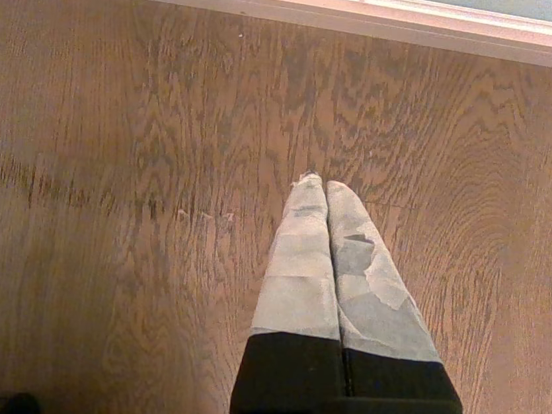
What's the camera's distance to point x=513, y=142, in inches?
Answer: 22.3
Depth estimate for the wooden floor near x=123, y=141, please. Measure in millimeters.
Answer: 562
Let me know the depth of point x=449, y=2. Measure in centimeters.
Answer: 46.4
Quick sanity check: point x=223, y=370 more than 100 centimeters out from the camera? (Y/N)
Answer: N.
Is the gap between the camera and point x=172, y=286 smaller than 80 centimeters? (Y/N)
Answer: Y.
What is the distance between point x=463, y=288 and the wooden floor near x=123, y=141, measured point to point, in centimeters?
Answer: 49.2
